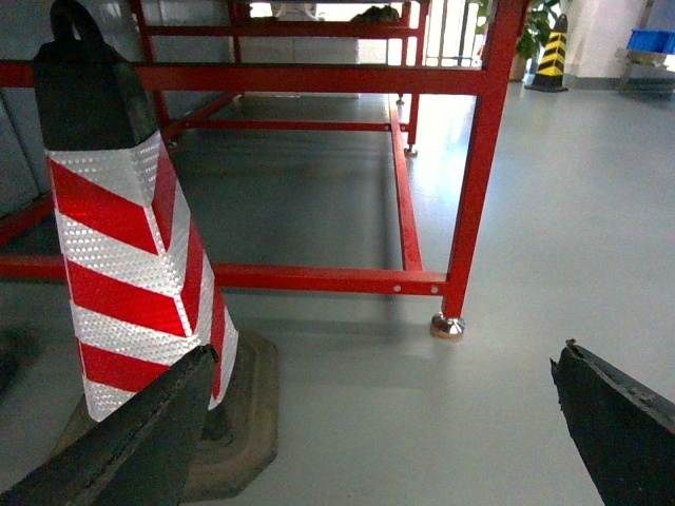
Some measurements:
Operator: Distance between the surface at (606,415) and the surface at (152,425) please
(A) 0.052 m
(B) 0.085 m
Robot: B
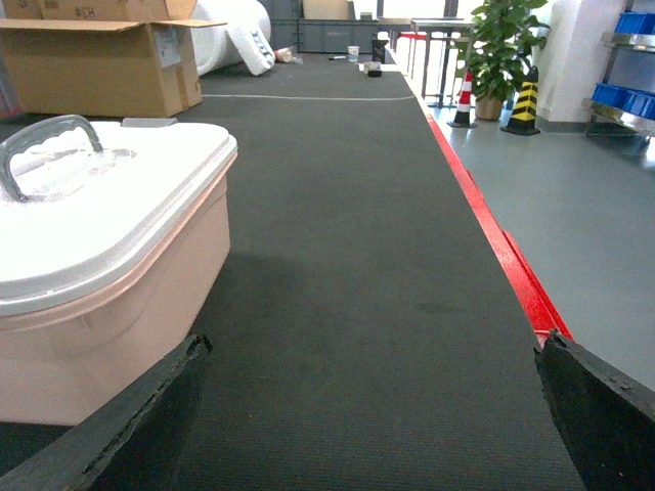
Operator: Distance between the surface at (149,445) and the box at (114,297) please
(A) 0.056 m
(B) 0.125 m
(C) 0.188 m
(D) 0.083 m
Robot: C
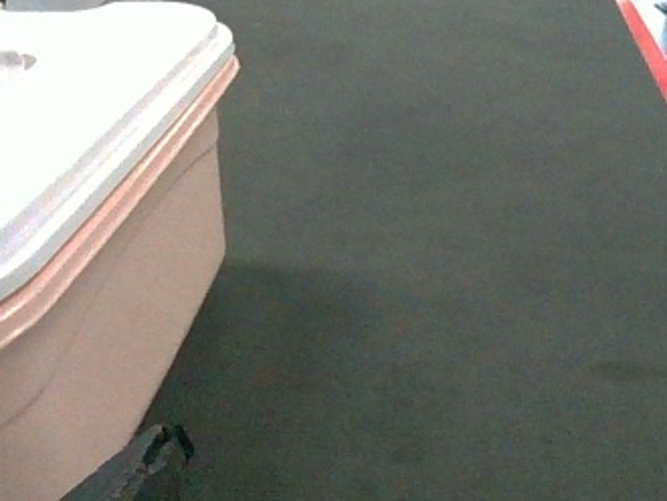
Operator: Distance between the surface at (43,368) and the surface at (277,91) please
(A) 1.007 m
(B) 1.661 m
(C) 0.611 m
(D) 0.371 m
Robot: C
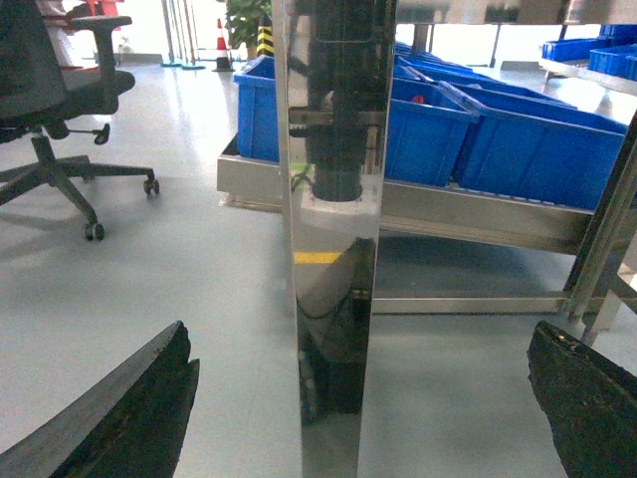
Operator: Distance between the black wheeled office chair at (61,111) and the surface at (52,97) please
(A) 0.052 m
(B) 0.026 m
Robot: A
